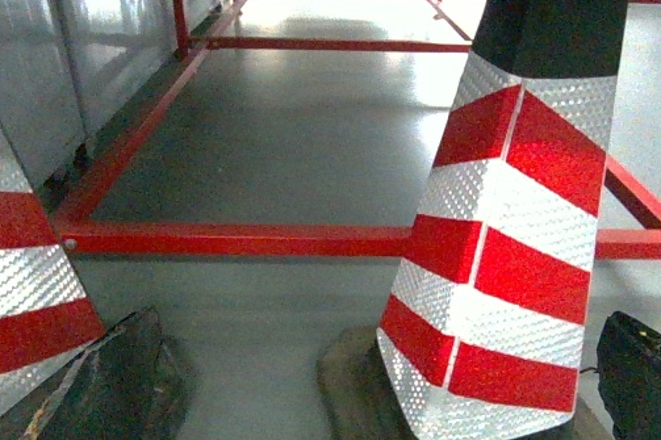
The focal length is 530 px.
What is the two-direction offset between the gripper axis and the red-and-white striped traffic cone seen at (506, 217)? right: 6.0 in and down: 7.1 in
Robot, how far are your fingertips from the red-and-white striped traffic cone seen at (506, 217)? 16.5 in
